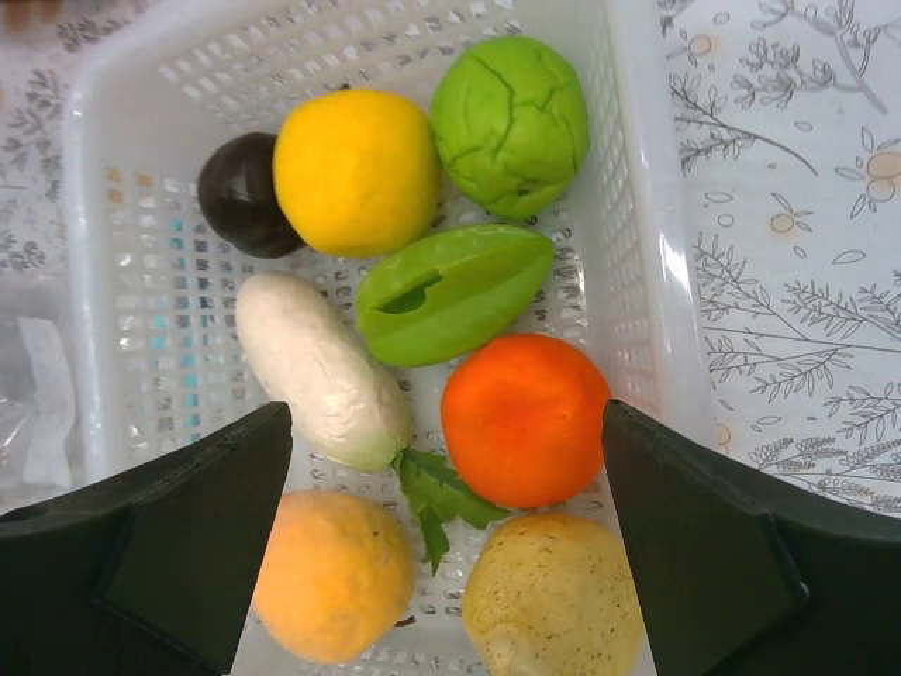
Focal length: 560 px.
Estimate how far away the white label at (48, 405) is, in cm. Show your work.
True size ~ 12.9 cm
Opposite edges: (45, 320), (51, 484)
Apparent size = sqrt((51 - 45)**2 + (484 - 320)**2) = 164 px
Depth = focal length * true size / apparent size = 560 * 12.9 / 164 = 44.0 cm
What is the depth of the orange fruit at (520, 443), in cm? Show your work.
True size ~ 7.1 cm
Opposite edges: (514, 505), (532, 334)
Apparent size = sqrt((532 - 514)**2 + (505 - 334)**2) = 172 px
Depth = focal length * true size / apparent size = 560 * 7.1 / 172 = 23.1 cm
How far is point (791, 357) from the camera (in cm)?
23.8
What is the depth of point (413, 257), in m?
0.247
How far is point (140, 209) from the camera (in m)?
0.276
